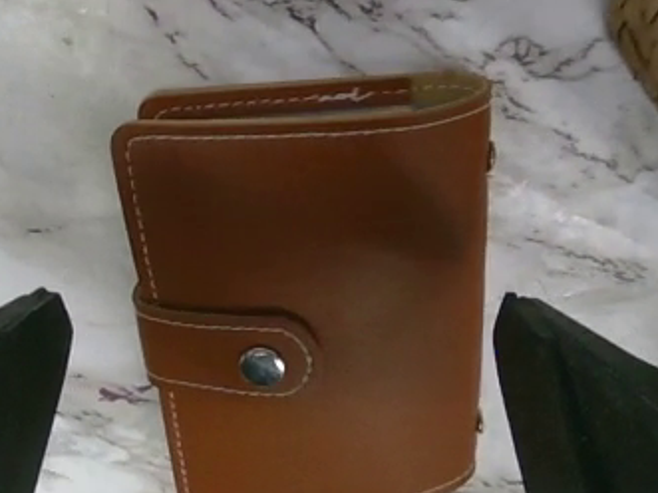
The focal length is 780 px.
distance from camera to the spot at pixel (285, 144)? 14.3 cm.
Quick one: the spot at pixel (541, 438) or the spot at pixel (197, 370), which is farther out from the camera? The spot at pixel (197, 370).
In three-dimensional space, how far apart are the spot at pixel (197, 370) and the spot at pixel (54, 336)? 3.5 cm.
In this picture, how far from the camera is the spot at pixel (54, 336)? 14.1 cm.
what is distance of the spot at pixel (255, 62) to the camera 16.1 cm.
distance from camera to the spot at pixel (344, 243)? 15.5 cm.
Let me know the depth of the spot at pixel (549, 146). 17.1 cm.
